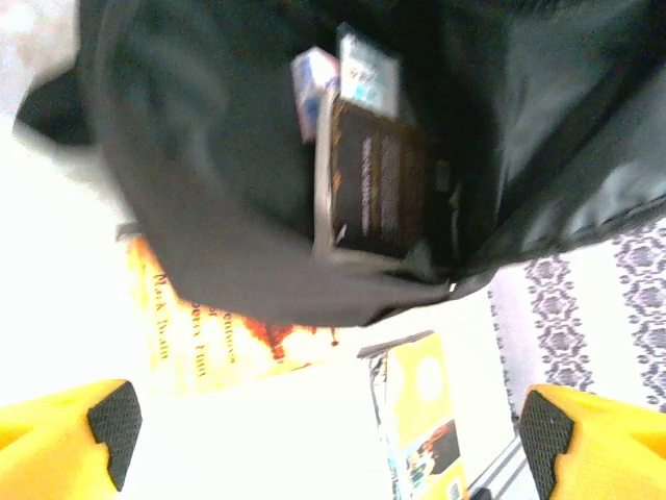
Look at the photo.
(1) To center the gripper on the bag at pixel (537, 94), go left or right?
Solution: right
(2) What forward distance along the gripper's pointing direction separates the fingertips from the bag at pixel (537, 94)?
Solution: 8.0 inches
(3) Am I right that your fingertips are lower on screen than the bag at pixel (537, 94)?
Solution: yes
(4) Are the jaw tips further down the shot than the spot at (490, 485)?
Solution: no
